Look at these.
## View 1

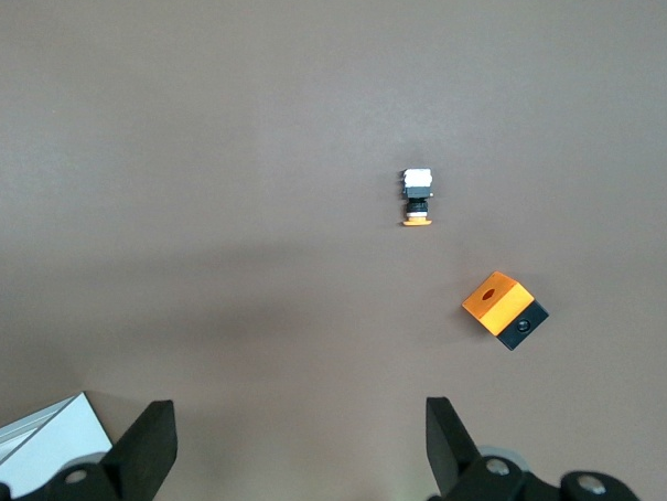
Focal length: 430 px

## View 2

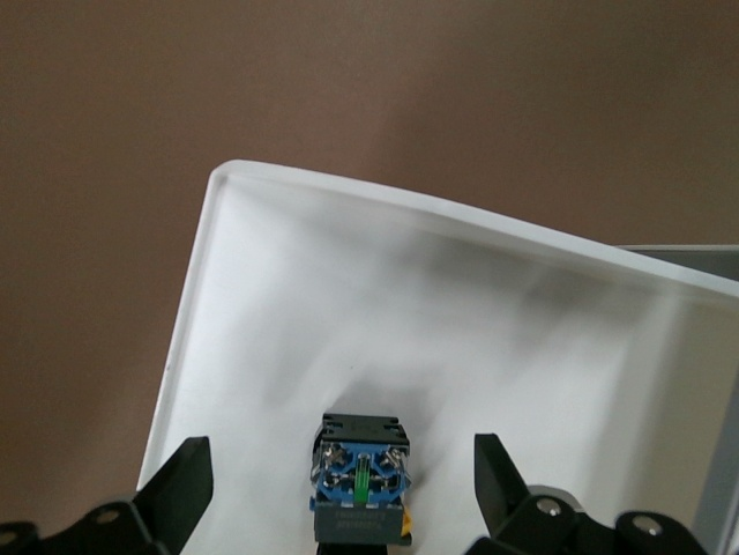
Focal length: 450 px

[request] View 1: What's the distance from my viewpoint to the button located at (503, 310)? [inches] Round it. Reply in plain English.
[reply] About 22 inches from the camera.
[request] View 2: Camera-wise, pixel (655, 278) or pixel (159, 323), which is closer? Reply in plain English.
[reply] Pixel (655, 278) is in front.
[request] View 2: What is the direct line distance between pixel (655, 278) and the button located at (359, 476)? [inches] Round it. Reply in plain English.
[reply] 5 inches
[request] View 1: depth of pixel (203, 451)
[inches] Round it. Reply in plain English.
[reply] The camera is 26 inches from pixel (203, 451).
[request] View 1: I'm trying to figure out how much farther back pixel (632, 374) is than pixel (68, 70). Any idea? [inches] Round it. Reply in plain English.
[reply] That's about 4 inches.
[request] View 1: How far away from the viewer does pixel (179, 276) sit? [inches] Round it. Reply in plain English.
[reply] Estimated at 24 inches.
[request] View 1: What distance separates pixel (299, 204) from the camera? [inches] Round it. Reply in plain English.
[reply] Looks like 24 inches.
